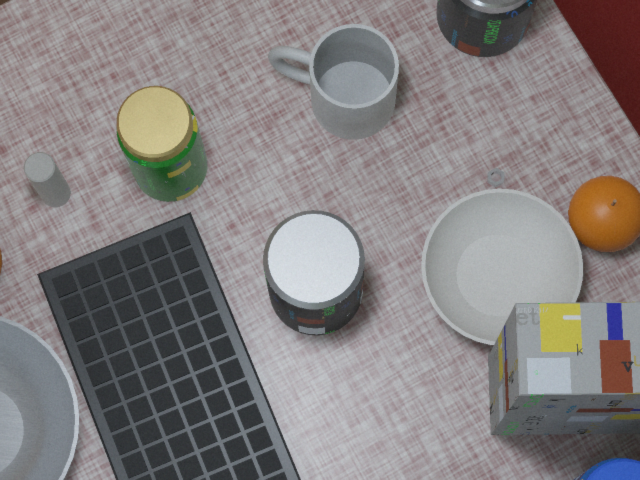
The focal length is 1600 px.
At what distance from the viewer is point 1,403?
1.24m

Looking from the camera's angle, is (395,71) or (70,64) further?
(70,64)

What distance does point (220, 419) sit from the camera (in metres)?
1.23

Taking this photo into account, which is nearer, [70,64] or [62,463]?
[62,463]

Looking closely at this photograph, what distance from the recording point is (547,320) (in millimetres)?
1048

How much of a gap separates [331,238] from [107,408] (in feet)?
0.74

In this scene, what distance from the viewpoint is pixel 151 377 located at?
4.047ft

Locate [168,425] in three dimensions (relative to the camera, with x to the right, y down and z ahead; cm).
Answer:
(-11.6, 14.2, 122.4)

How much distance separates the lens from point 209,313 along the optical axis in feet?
4.09

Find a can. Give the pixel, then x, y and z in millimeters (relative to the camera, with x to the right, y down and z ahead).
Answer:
[314,272], at (-4, 23, 1156)

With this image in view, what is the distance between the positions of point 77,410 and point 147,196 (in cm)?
19.0

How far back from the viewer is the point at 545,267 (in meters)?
1.26

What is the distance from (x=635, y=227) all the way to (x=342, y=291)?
243mm

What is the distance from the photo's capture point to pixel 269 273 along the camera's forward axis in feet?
3.80

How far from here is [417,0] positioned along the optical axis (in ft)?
4.34

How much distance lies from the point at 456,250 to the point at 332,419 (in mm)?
165

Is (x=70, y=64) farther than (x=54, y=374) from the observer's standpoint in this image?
Yes

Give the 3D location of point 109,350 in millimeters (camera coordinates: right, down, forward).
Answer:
(-163, 85, 1239)

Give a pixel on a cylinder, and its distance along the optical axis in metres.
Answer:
(47,179), 1.214 metres
